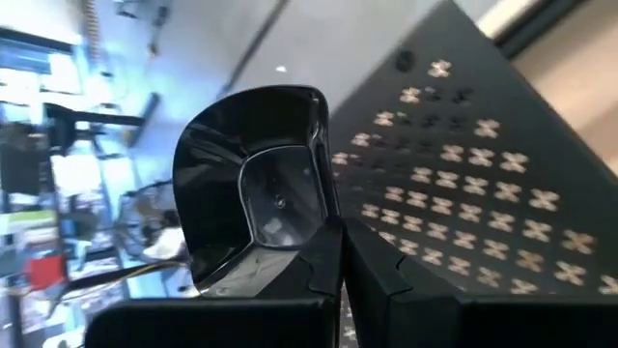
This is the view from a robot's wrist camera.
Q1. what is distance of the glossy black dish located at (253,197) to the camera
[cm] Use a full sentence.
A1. The glossy black dish located at (253,197) has a depth from the camera of 14.2 centimeters.

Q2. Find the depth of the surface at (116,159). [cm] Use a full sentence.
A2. The z-distance from the camera to the surface at (116,159) is 325.1 centimeters.

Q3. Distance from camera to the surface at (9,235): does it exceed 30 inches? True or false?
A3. True

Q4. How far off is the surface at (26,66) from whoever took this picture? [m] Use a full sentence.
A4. The distance between the lens and the surface at (26,66) is 3.496 meters.

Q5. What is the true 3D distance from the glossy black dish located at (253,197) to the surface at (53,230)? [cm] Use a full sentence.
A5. From the glossy black dish located at (253,197) to the surface at (53,230) it is 231.5 centimeters.

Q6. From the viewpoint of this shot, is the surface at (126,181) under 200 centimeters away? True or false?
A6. False

